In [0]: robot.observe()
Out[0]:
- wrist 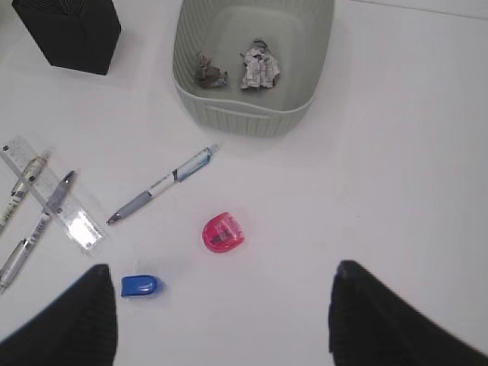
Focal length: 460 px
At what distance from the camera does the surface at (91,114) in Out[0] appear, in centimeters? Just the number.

53.6

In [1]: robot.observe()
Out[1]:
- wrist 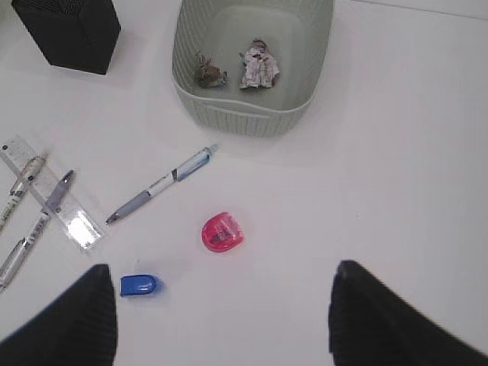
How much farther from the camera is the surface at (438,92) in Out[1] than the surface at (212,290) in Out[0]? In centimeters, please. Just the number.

8.3

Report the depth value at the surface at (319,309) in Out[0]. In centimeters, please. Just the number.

47.3

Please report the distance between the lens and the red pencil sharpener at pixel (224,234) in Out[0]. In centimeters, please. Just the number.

48.0

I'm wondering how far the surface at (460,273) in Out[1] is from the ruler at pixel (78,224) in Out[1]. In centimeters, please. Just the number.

40.7

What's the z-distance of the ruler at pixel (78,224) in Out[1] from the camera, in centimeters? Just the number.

49.1

